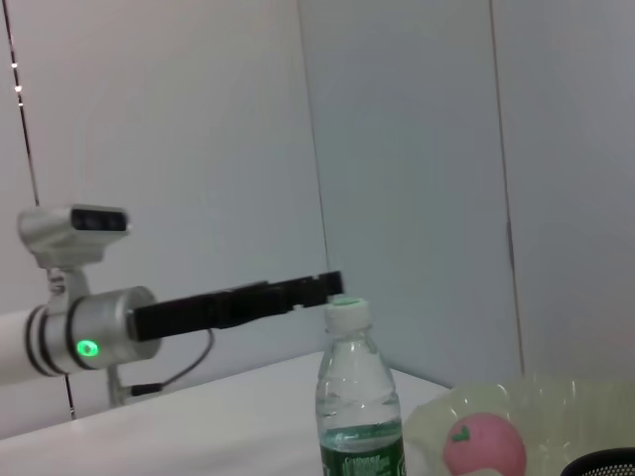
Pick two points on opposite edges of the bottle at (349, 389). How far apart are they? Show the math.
Actual size ≈ 5.5 cm
Edges: (317, 392), (394, 385)
Apparent size = sqrt((394 - 317)^2 + (392 - 385)^2) = 77 px
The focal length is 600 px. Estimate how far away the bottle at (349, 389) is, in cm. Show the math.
Distance from the camera = focal length * actual size / apparent size = 600 * 5.5 / 77 = 42.9 cm
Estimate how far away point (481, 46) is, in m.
0.61
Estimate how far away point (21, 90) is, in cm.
74.1
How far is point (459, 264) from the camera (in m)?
0.68
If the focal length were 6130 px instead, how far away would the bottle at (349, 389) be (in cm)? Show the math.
Distance from the camera = focal length * actual size / apparent size = 6130 * 5.5 / 77 = 437.9 cm
